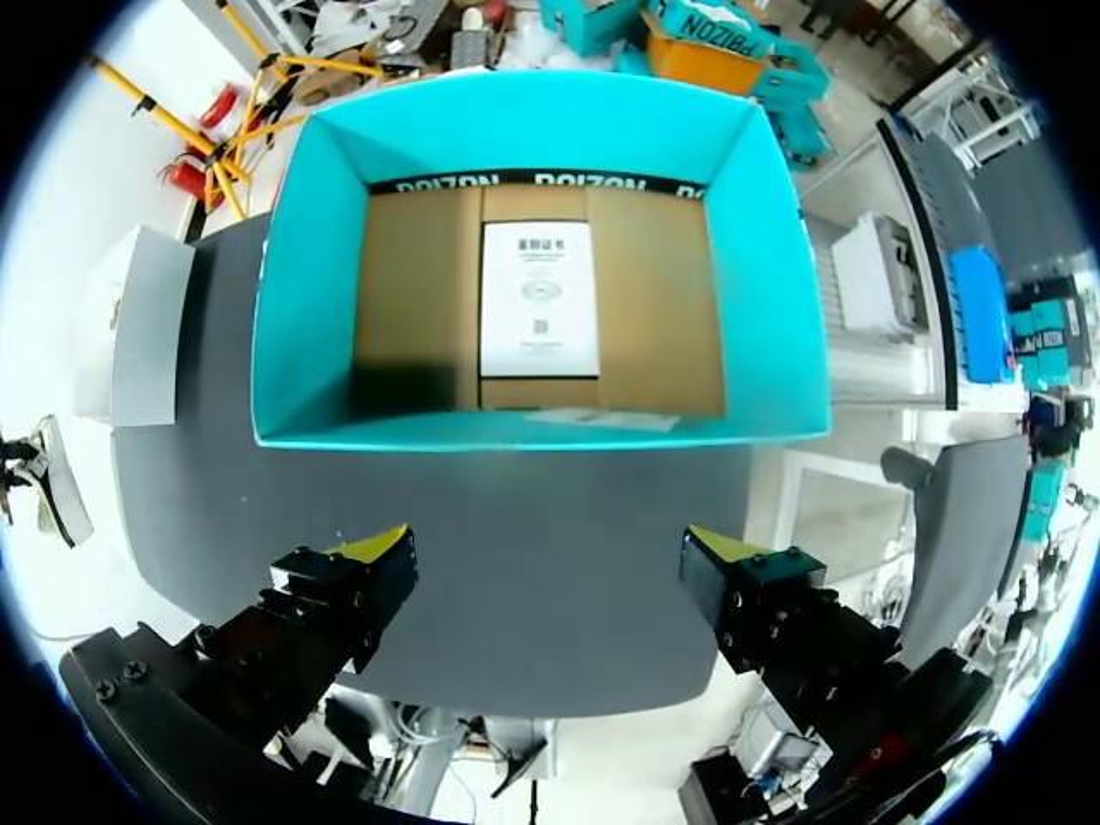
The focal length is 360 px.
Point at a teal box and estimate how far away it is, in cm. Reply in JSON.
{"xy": [590, 121], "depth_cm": 24.5}
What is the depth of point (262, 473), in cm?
34.3
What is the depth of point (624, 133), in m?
0.258
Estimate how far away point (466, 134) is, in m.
0.260
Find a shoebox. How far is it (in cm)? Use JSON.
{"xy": [581, 275], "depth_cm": 34.6}
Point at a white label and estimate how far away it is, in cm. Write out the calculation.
Pixel: (540, 334)
Endpoints: (482, 299), (595, 299)
Size in the image = 595 − 482 = 113 px
Physical size ≈ 11.2 cm
Depth = focal length × physical size ÷ size in the image = 360 × 11.2 ÷ 113 = 35.7 cm
